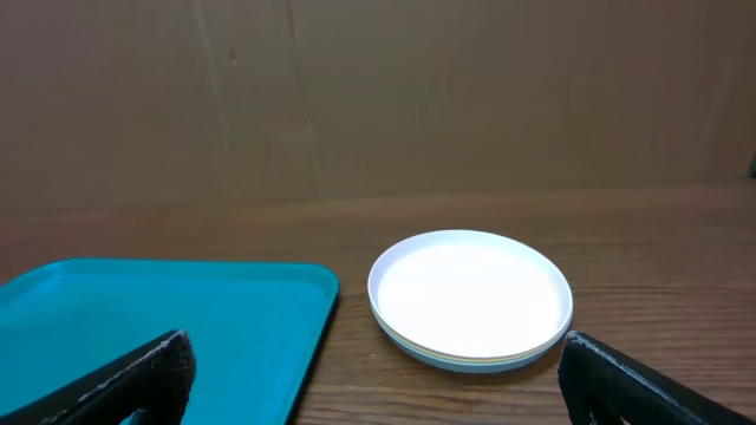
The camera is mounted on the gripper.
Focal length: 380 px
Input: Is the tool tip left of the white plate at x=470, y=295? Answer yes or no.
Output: yes
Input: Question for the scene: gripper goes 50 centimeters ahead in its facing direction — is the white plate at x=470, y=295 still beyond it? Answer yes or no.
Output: no
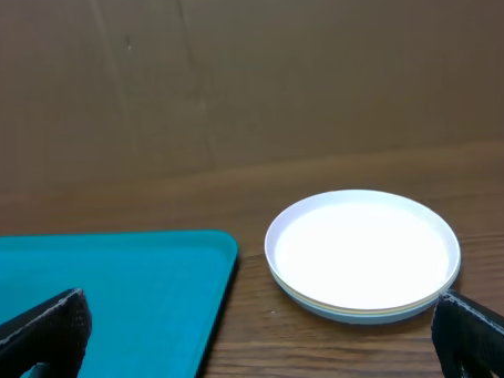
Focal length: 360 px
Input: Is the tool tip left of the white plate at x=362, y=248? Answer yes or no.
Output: yes
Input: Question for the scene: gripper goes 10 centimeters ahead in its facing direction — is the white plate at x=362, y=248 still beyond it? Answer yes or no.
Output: yes
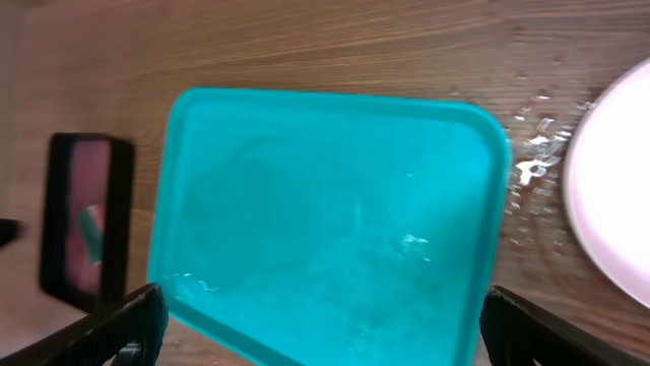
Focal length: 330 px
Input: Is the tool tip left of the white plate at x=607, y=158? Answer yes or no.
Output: yes
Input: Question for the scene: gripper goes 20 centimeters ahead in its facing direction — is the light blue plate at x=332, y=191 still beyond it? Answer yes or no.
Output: yes
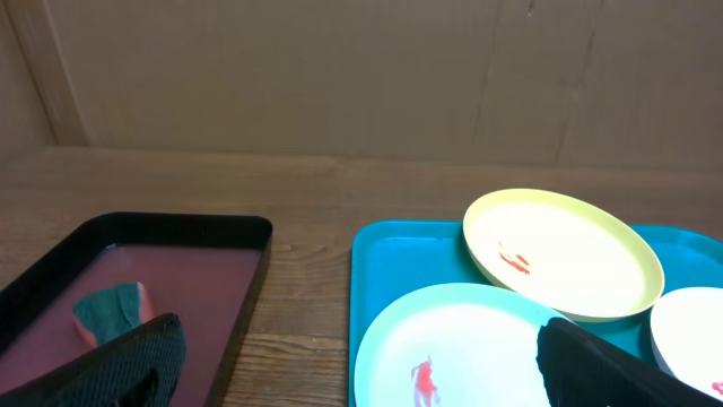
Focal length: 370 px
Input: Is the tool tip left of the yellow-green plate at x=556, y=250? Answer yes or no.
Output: yes
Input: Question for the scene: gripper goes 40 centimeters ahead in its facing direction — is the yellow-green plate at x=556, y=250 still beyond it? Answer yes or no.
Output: no
